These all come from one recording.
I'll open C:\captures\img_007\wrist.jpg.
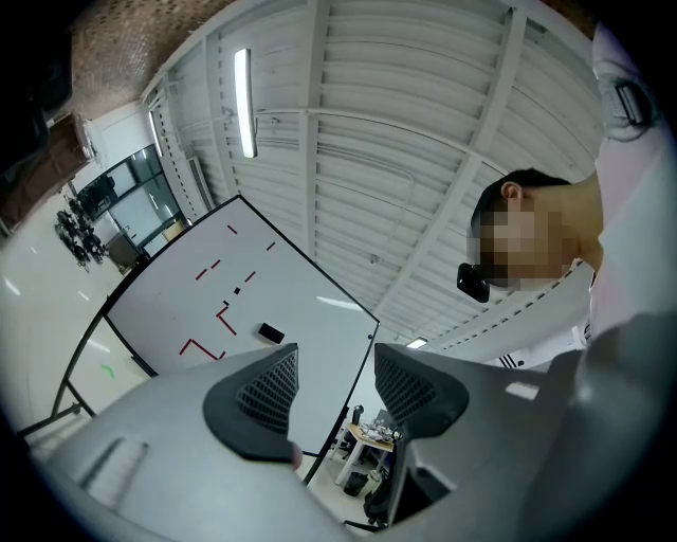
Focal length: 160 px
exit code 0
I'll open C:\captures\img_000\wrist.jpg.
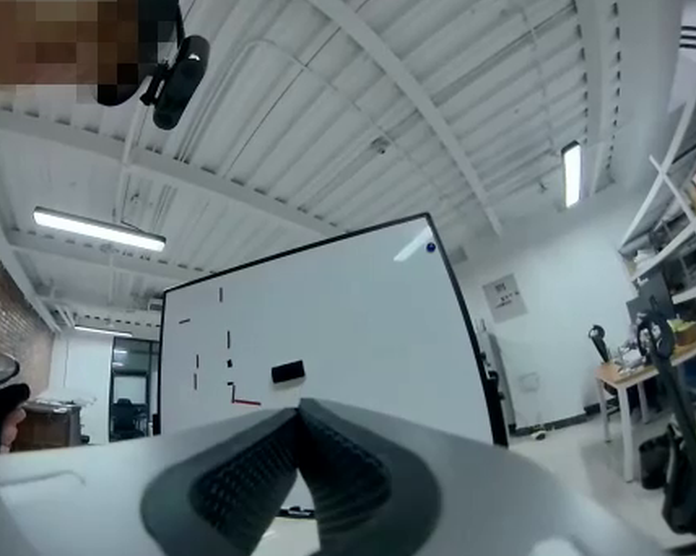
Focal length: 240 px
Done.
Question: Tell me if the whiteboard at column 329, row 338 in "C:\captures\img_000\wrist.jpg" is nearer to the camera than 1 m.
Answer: Yes

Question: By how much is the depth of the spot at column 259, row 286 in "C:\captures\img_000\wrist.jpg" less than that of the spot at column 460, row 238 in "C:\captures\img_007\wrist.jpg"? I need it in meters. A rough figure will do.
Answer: 0.7 m

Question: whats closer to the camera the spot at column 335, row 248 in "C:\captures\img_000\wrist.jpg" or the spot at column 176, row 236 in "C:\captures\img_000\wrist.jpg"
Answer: The spot at column 335, row 248 in "C:\captures\img_000\wrist.jpg"

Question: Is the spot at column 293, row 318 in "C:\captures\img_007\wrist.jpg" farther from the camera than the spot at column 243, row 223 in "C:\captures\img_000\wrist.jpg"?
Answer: No

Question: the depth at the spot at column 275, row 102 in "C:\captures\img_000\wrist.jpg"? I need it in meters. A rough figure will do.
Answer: 1.4 m

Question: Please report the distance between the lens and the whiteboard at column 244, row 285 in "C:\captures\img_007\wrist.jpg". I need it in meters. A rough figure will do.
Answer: 0.7 m

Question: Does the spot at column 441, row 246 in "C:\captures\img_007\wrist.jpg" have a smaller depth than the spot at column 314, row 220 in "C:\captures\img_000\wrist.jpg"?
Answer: Yes

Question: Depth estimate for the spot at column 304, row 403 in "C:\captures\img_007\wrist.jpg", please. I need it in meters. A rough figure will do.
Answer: 0.6 m

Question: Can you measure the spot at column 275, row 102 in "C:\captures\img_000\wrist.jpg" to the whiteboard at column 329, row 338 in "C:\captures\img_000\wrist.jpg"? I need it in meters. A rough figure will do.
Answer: 1.6 m

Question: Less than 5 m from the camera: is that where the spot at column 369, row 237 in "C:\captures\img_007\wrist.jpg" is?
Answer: Yes

